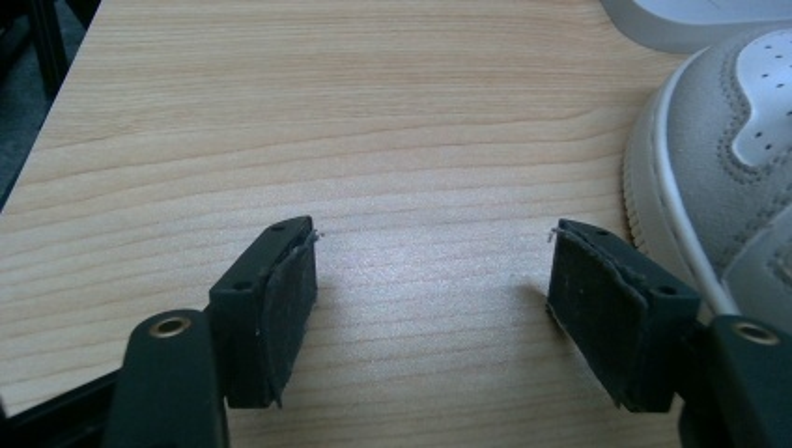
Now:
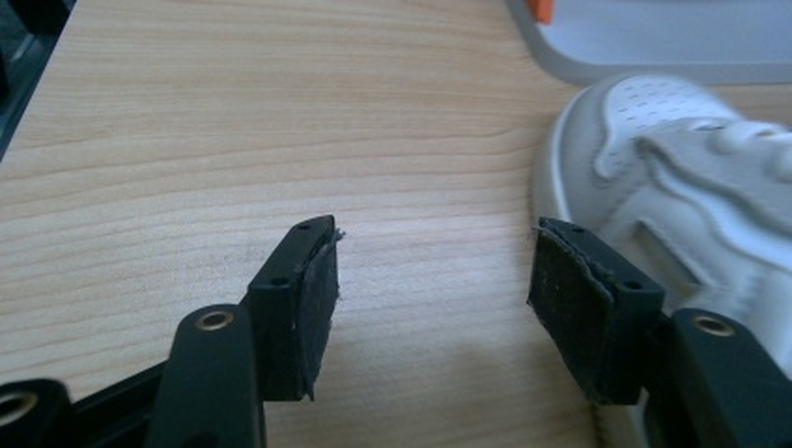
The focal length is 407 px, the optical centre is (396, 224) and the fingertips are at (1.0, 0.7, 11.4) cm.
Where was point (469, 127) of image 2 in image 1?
[540, 109]
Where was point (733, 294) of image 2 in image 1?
out of view
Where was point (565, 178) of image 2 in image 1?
[677, 168]
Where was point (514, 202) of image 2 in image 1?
[601, 199]
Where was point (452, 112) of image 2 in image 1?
[519, 92]
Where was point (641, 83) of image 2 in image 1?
[786, 39]
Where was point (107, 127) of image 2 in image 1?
[133, 123]
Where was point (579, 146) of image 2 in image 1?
[702, 125]
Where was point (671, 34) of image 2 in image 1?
out of view
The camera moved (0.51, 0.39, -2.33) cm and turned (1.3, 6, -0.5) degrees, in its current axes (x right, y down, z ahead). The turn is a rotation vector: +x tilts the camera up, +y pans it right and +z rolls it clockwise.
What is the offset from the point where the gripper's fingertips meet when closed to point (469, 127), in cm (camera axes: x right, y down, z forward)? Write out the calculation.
In image 1: (540, 109)
Lens distortion: small
Corrected for the turn = (540, 109) rotated by (-1.3, -6, 0.5) degrees = (494, 123)
Shift in x = 494 - 469 = 25 px
Pixels from centre = 494 - 396 = 98 px
Depth = (focal length * move right - pixels from centre * move ahead) / shift = (407 * 0.51 - 98 * (-2.33)) / 25 = (207.57 - (-228.34)) / 25 = 435.91 / 25 = 17.4 cm
Right of the camera = (x - centre x) * depth / focal length = (469 - 396) * 17.4 / 407 = 3.1 cm
Down from the camera = (y - centre y) * depth / focal length = (127 - 224) * 17.4 / 407 = -4.1 cm
Offset = (right, down, depth) - fingertips = (3.1, -4.1, 17.4) - (1.0, 0.7, 11.4) = (2.1, -4.8, 6.0) cm
Between the fingers? no
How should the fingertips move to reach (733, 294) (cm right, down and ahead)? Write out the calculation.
In image 1: out of view, so can't triangulate
Estimated depth ~ 7.8 cm
Right of the camera = (x - centre x) * depth / focal length = (733 - 396) * 7.8 / 407 = 6.5 cm
Down from the camera = (y - centre y) * depth / focal length = (294 - 224) * 7.8 / 407 = 1.3 cm
Offset = (right, down, depth) - fingertips = (6.5, 1.3, 7.8) - (1.0, 0.7, 11.4) = (5.5, 0.6, -3.6) cm
Between the fingers? no
